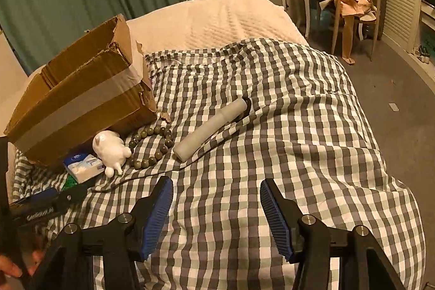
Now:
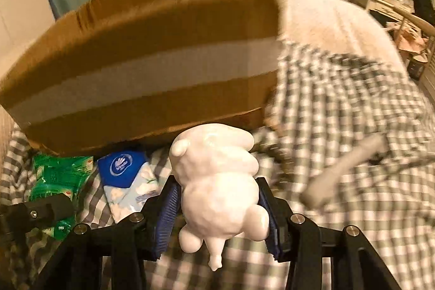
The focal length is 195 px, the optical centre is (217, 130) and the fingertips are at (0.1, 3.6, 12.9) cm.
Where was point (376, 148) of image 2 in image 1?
[237, 110]
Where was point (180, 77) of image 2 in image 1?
[89, 105]
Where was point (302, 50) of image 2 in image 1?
[191, 56]
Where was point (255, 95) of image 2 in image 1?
[134, 101]
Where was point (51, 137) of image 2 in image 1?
[41, 155]
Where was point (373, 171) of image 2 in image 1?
[232, 127]
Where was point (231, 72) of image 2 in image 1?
[112, 94]
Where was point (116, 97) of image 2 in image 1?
[64, 123]
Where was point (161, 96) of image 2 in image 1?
[84, 116]
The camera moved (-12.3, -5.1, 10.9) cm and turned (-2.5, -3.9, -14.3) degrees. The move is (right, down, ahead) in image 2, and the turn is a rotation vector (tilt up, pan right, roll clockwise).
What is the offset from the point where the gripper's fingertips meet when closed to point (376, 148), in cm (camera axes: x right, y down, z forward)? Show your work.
Same point in image 1: (237, 110)
Lens distortion: too large to triangulate
Depth by eye ≈ 16.3 cm
Right of the camera ≈ 17.9 cm
Down from the camera ≈ 2.0 cm
Offset = (right, down, depth) − fingertips = (17.9, 2.0, 16.3) − (0.1, 3.6, 12.9) = (17.8, -1.6, 3.4) cm
Between the fingers? no
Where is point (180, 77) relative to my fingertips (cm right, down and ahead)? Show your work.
Same point in image 1: (89, 105)
Lens distortion: too large to triangulate
Depth by eye ≈ 13.0 cm
Right of the camera ≈ -2.5 cm
Down from the camera ≈ -3.7 cm
Offset = (right, down, depth) − fingertips = (-2.5, -3.7, 13.0) − (0.1, 3.6, 12.9) = (-2.6, -7.3, 0.1) cm
Between the fingers? no
